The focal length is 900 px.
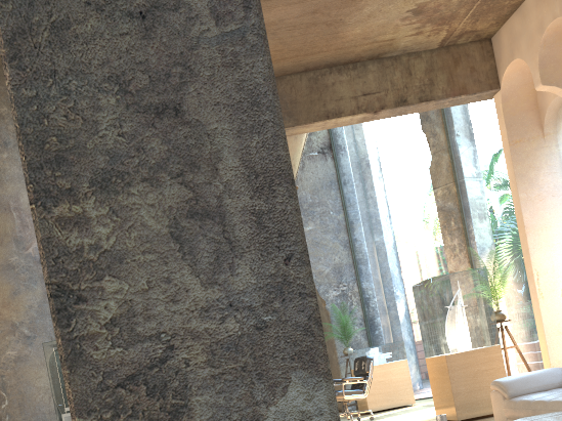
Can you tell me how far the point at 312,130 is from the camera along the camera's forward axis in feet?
32.7

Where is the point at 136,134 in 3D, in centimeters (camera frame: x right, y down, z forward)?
(-24, -12, 155)

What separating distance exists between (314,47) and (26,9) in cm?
770

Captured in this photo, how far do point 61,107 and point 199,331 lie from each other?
1.44ft

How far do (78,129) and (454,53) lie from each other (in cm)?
883

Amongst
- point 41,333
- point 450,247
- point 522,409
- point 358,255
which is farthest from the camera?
point 358,255

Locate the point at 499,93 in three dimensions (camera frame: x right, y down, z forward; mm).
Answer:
(2257, -1166, 10043)

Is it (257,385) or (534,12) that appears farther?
(534,12)

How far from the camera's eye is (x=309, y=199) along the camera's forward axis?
1619 cm

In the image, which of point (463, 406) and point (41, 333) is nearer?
point (463, 406)

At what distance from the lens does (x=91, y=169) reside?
1.53 meters

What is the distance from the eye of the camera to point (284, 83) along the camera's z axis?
9.73 m

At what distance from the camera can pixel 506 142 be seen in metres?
10.0

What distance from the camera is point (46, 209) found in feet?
4.96

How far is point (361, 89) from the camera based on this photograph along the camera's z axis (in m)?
9.81

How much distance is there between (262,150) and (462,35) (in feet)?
28.0

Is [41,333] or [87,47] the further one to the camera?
[41,333]

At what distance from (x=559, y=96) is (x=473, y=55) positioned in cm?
99

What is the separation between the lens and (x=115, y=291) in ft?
4.91

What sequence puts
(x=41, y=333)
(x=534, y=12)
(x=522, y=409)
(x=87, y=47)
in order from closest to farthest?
(x=87, y=47), (x=522, y=409), (x=534, y=12), (x=41, y=333)

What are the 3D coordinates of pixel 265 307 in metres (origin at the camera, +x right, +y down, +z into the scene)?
(-0.03, 0.16, 1.52)

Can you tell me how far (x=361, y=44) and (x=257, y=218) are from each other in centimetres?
801

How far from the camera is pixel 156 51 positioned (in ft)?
5.21
